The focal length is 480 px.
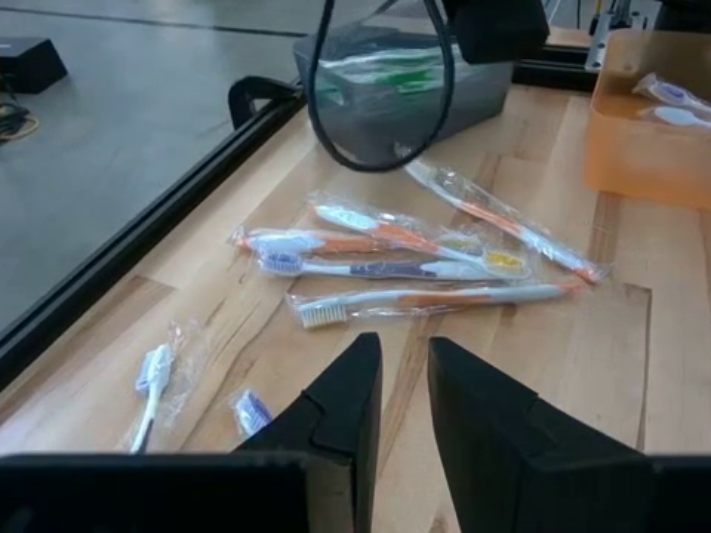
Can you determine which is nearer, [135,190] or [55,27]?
[135,190]

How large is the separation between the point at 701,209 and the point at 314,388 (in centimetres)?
40.0

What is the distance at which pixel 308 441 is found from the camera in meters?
0.061

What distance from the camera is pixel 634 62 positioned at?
1.512 ft

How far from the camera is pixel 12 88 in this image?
2.770m

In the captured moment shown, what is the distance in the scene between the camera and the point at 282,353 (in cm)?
30.4

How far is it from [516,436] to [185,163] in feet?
7.402

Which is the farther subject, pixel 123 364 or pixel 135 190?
pixel 135 190

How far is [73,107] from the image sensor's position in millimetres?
2629

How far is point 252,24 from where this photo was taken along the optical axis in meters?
3.349

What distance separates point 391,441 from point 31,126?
2.954 m

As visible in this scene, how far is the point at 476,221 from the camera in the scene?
14.73 inches

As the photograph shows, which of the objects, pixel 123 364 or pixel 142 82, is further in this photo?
pixel 142 82

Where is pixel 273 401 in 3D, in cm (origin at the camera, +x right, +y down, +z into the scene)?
(-4.8, 7.9, 27.9)

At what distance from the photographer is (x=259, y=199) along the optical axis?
423 millimetres

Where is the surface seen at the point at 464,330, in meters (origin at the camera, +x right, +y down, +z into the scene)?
(0.069, 0.041, 0.304)

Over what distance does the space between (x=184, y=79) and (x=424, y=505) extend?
3007 mm

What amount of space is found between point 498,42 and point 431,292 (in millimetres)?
182

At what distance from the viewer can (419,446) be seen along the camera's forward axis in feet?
0.828

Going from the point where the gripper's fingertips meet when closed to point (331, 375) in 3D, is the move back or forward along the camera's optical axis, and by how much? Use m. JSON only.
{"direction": "back", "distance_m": 0.026}

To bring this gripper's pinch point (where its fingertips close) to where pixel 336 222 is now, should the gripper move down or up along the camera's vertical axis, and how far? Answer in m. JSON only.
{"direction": "up", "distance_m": 0.054}

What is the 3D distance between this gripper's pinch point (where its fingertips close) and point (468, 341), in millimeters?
199

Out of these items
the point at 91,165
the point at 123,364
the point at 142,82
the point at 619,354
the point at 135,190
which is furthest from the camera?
the point at 142,82

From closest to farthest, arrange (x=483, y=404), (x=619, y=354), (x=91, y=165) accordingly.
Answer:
(x=483, y=404) → (x=619, y=354) → (x=91, y=165)

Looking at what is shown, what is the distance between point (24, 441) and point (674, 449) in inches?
13.98

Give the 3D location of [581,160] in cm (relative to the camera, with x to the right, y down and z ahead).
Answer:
(20.1, -9.4, 42.4)

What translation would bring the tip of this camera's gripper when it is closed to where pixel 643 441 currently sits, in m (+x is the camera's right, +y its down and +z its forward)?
(0.137, 0.070, 0.134)
